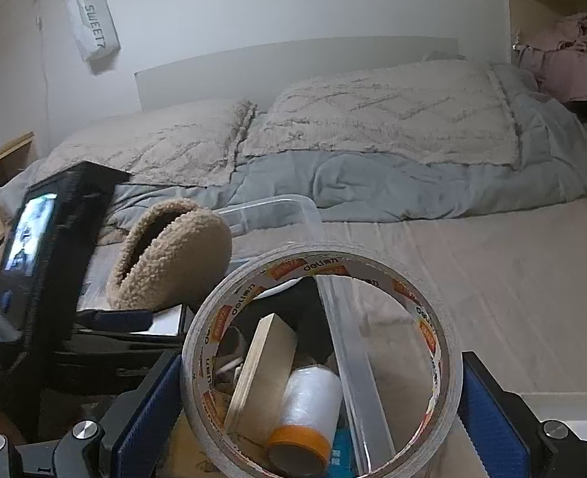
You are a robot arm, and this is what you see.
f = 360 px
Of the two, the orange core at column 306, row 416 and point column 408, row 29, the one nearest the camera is the orange core at column 306, row 416.
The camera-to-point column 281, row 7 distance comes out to 1021 millimeters.
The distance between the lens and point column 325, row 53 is 1088 millimeters.
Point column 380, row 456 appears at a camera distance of 149 millimeters.
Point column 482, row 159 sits 737 millimeters from the camera.
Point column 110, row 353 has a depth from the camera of 135 millimeters.
